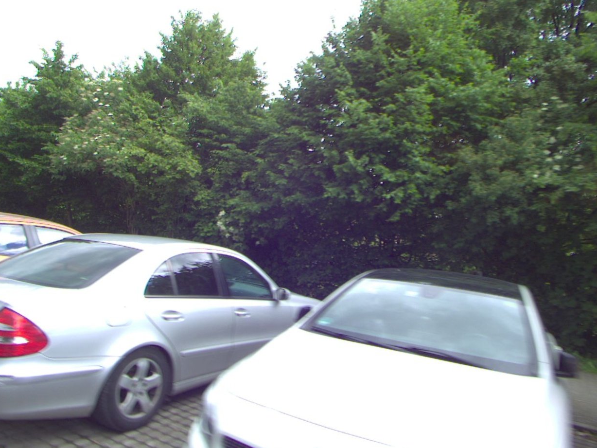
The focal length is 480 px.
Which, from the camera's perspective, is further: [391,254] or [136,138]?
[136,138]

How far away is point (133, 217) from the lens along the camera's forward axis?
15.9 m

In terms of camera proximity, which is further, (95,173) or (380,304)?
(95,173)

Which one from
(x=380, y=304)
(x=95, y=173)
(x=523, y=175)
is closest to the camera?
(x=380, y=304)

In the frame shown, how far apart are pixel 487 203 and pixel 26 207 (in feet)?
59.8

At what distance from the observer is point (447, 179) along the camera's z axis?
400 inches

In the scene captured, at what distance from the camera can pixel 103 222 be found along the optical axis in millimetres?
16886

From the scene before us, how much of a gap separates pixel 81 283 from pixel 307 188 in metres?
8.52

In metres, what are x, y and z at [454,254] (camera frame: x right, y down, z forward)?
(3.43, 0.66, 10.65)

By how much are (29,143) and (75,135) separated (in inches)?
186

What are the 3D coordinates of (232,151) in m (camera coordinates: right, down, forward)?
(-1.77, -1.84, 12.90)

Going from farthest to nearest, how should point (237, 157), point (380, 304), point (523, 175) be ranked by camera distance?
point (237, 157), point (523, 175), point (380, 304)

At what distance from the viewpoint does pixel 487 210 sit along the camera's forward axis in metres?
10.0

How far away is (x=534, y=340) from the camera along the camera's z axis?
109 inches

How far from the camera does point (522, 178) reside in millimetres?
9235

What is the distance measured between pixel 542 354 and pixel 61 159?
1449cm

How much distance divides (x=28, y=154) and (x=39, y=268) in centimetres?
1515

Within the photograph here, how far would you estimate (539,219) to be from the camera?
9.46 meters

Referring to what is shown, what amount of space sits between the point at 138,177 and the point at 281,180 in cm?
650

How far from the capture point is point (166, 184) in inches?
546

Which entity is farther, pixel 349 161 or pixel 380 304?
pixel 349 161

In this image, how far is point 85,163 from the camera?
1496 cm

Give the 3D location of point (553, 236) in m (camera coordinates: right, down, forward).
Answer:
(4.94, 0.25, 9.47)
